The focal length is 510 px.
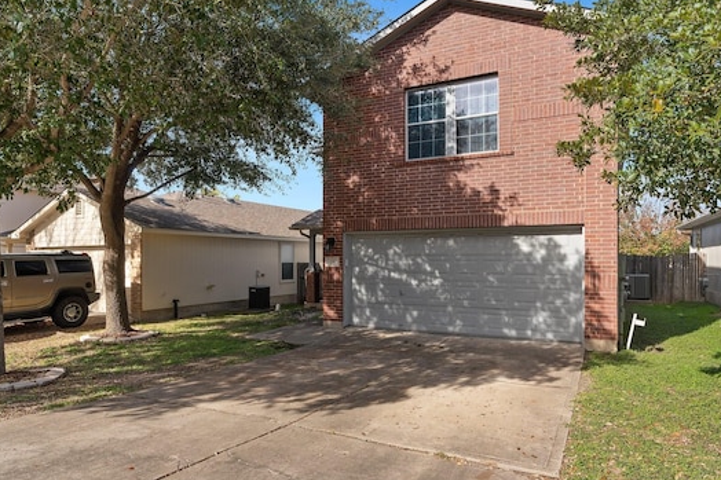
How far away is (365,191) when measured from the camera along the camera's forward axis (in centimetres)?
1185

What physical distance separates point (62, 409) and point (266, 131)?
597 cm

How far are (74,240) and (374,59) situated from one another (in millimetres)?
11552

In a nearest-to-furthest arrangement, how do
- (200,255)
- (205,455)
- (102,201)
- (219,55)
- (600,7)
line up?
(205,455), (600,7), (219,55), (102,201), (200,255)

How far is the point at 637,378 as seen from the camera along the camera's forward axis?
7.32 metres

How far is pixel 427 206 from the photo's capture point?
1108 centimetres

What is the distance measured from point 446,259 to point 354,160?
3174mm

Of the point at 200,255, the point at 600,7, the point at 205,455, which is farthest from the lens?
the point at 200,255

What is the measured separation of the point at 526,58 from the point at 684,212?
6.02 m

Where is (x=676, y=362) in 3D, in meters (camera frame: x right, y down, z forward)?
(5.28, 2.05, 8.31)

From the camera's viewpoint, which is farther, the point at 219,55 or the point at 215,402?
the point at 219,55

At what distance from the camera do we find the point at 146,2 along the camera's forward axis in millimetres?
6768

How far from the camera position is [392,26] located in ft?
37.4

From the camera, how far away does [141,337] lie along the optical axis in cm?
1150

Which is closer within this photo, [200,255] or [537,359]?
[537,359]

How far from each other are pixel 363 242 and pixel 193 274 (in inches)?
285

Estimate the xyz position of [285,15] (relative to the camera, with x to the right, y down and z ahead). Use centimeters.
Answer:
(-129, -387, 891)

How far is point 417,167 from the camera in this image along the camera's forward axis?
1122 cm

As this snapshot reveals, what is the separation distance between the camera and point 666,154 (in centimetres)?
449

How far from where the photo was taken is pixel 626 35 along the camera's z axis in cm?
547

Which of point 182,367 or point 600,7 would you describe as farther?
point 182,367

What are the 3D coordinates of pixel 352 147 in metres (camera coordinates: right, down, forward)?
(-0.18, -2.16, 11.98)

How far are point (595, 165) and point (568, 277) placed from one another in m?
2.19
